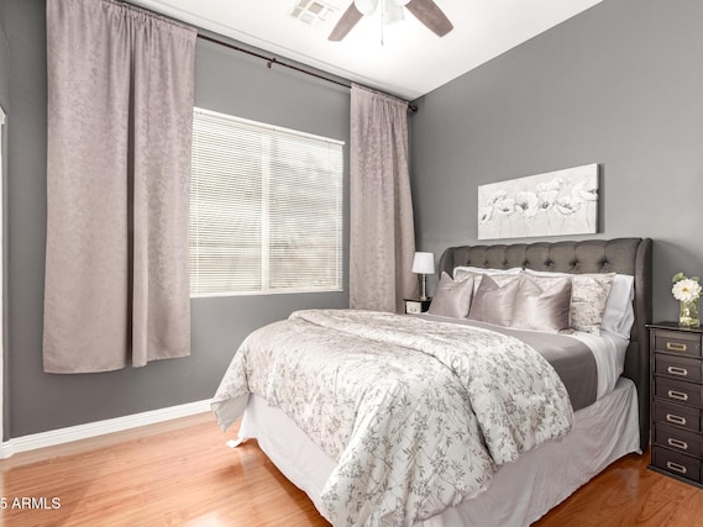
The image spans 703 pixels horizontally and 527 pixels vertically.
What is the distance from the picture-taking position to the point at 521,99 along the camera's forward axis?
3.37 meters

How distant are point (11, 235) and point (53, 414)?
3.98ft

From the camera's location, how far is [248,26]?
10.6ft

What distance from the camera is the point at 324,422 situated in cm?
165

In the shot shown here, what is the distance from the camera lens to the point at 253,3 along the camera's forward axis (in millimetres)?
2926

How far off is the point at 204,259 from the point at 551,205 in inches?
112

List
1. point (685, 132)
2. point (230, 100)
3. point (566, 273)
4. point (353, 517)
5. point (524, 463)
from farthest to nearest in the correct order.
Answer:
point (230, 100)
point (566, 273)
point (685, 132)
point (524, 463)
point (353, 517)

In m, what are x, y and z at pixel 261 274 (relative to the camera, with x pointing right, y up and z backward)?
(-0.81, -0.10, -3.60)

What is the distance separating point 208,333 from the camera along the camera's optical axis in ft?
10.8

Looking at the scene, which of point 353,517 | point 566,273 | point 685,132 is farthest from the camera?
point 566,273

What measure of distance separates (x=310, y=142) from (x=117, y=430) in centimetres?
287

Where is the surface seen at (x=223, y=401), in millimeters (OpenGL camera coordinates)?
(-782, -847, -2448)

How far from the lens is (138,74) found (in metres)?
2.89

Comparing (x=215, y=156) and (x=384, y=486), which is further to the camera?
(x=215, y=156)

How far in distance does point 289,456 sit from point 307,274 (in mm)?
1992

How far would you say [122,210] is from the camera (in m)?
2.81

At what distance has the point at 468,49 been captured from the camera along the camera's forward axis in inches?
137

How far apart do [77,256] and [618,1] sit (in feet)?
13.5

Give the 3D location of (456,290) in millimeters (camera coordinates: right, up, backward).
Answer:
(831, -215, -3078)

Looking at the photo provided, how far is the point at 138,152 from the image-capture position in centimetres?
286

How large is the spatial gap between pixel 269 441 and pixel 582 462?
1.70 m

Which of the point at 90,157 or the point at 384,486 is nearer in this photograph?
the point at 384,486

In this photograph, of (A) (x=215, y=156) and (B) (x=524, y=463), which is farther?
(A) (x=215, y=156)
